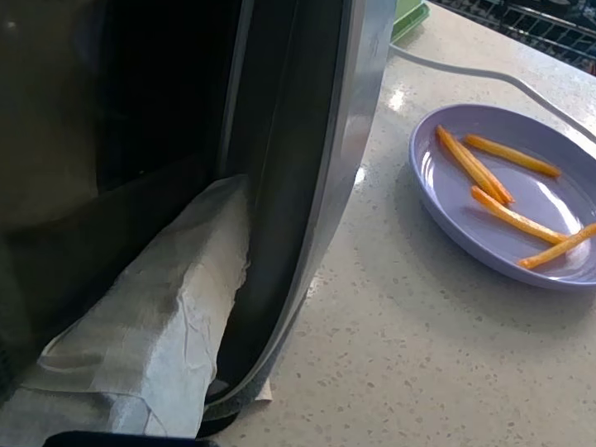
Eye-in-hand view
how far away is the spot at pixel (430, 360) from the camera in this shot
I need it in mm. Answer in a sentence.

The spot at pixel (430, 360) appears at a camera distance of 306 mm.

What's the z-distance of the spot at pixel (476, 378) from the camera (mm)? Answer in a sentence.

The estimated depth of the spot at pixel (476, 378) from the camera is 302 mm.

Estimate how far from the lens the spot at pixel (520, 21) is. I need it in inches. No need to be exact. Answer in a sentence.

In camera coordinates, the spot at pixel (520, 21) has a depth of 41 in.

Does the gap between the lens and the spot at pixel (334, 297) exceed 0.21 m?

Yes

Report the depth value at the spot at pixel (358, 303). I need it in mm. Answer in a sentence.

From the viewpoint of this photo, the spot at pixel (358, 303) is 325 mm away.

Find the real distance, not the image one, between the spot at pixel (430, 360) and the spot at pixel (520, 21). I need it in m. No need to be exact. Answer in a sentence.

Going straight from the spot at pixel (430, 360) to the spot at pixel (520, 21) covers 0.98 m.

